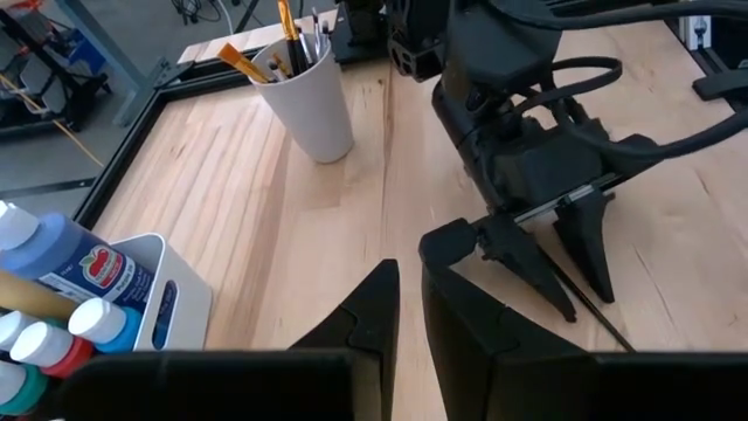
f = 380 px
How far to the side of the end effector does the white cup at [305, 98] lie? Tell me briefly.
Answer:
From here, 81 millimeters to the left.
Quick one: fingertip distance to the big blue bottle at [53, 253]? Answer in a sentence.
Answer:
It's 282 millimeters.
What depth would a depth sensor at the camera report for the white cup at [305, 98]? Tell me briefly.
Answer:
Approximately 370 millimeters.
